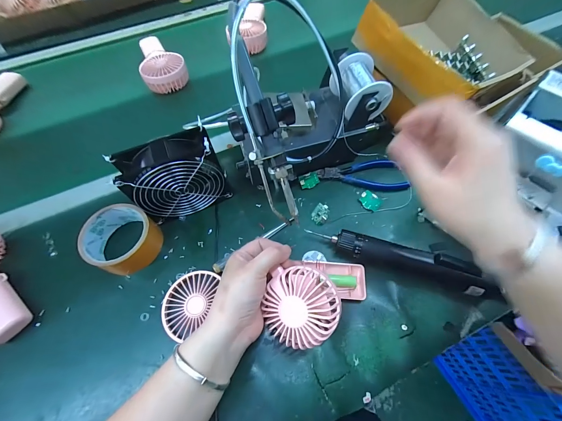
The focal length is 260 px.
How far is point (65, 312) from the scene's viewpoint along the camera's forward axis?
0.337 m

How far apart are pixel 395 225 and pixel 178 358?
32.3cm

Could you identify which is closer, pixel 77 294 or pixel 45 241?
pixel 77 294

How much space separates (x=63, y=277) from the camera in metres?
0.356

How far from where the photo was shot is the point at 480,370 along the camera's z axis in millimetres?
729

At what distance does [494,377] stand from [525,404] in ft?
0.234

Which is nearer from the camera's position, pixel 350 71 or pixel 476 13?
pixel 350 71

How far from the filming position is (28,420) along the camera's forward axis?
29.3cm

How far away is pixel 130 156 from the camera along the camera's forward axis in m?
0.326

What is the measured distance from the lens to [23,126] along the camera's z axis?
54.4 centimetres

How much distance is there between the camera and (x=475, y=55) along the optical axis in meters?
0.446

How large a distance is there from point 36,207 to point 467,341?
1046 mm

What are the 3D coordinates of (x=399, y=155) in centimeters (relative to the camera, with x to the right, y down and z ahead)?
(11.2, -5.2, 24.5)

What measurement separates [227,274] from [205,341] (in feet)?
0.223

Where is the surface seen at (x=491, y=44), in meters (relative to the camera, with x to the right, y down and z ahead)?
(0.349, -0.275, 0.431)

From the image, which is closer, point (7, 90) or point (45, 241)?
point (45, 241)

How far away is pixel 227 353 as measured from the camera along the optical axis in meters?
0.257

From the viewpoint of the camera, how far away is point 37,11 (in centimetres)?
57.4

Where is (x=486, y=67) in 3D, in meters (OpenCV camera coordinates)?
(0.348, -0.244, 0.442)

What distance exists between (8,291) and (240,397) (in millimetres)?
326

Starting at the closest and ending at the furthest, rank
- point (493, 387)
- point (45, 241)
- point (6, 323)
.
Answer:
1. point (6, 323)
2. point (45, 241)
3. point (493, 387)

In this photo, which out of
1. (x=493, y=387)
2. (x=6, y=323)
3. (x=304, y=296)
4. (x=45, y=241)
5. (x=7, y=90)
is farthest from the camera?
(x=493, y=387)

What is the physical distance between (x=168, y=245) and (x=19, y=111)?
480mm
